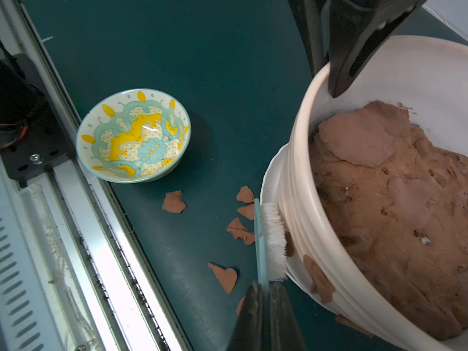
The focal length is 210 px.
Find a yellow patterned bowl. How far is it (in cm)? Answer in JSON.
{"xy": [134, 131], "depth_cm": 30.1}
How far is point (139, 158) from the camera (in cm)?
29.2
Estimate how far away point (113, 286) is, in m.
0.239
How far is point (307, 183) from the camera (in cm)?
10.3
